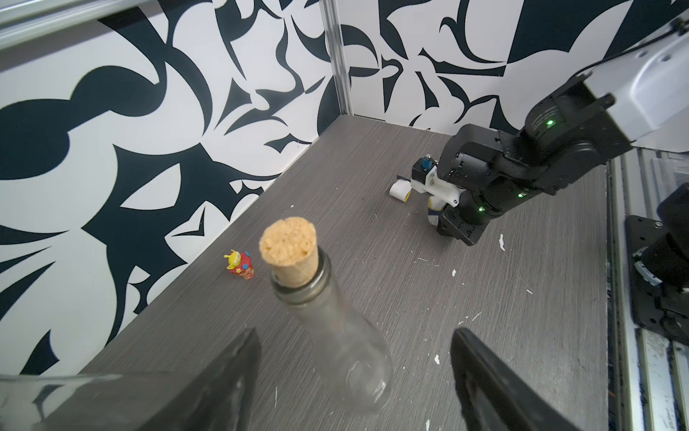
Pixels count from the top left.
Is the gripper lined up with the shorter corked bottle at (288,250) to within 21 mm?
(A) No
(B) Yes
(A) No
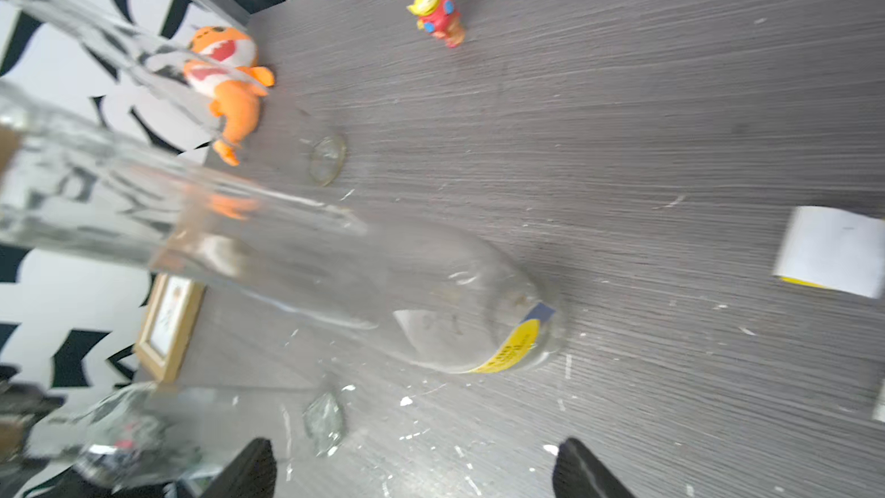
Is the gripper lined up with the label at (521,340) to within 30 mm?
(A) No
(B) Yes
(A) No
